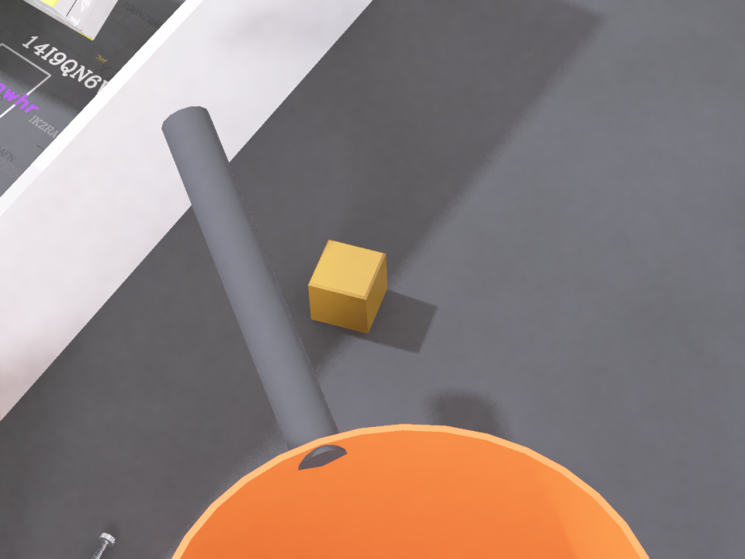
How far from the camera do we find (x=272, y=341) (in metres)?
1.039

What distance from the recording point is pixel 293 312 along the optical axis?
3.948 feet

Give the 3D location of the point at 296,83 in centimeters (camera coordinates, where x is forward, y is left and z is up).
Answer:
(129.0, 3.9, 10.0)

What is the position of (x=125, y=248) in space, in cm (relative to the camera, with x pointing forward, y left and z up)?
(120.4, 11.8, 1.5)

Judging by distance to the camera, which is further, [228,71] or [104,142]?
[228,71]

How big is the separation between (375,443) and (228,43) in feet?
0.863

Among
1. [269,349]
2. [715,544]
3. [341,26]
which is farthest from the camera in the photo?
[341,26]

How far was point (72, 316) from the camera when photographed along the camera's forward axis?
1188 millimetres

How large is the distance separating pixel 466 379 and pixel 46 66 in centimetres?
27.6

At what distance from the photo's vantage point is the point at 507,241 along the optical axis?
1.225 meters

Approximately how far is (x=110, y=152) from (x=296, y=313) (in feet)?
0.403

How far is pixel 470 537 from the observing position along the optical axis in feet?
3.524

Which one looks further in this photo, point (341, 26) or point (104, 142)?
point (341, 26)

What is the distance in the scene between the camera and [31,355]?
1169 mm

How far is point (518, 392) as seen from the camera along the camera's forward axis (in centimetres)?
117.1

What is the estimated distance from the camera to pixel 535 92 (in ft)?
4.212

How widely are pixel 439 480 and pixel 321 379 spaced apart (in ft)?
0.482
